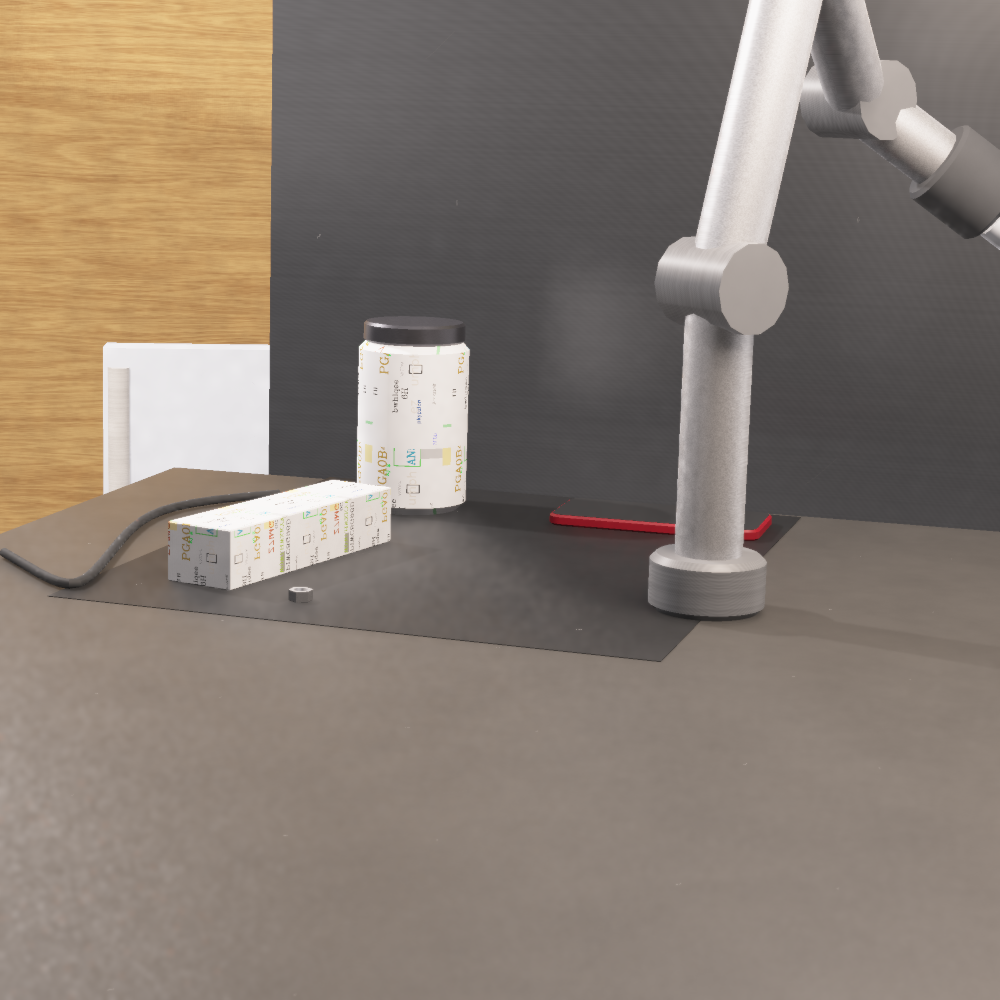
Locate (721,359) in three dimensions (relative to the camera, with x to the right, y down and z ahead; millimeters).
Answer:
(131, -83, 1281)

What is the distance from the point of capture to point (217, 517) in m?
1.372

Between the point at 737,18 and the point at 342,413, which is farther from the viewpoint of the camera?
the point at 342,413

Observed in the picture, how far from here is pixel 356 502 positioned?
145.7 centimetres

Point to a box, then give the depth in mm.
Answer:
(277, 534), 1379 mm

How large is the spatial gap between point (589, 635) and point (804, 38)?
0.373 m

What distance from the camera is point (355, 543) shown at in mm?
1461

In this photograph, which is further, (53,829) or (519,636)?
(519,636)

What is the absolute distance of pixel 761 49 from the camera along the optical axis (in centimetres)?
126.9

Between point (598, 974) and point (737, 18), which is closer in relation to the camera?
point (598, 974)

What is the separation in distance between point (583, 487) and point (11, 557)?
66.5 centimetres

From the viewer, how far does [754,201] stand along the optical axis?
127.2 centimetres

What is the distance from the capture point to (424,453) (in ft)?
5.197

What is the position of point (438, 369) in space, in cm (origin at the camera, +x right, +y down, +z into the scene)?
(-4.5, -9.5, 157.6)

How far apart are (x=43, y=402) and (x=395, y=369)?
3.122 meters

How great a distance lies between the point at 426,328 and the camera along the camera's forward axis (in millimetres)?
1571

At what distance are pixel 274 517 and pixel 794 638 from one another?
342mm

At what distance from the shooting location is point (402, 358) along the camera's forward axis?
1.571 metres
